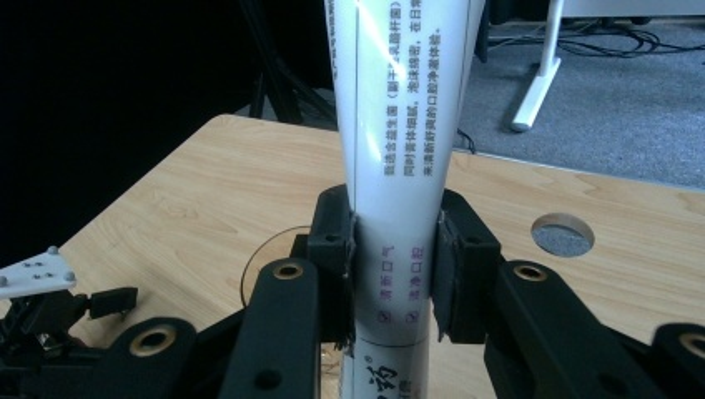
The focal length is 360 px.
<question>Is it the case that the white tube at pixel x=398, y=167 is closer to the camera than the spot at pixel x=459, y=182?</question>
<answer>yes</answer>
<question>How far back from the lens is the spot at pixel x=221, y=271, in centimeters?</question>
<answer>38.2 centimeters</answer>
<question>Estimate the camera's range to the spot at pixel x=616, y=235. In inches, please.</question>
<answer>12.2 inches</answer>
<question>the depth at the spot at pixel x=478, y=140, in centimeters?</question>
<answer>132.2 centimeters</answer>
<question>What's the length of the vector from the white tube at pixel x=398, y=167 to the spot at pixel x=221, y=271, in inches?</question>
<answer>13.6 inches</answer>
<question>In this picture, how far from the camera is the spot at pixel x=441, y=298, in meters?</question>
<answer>0.086 meters</answer>
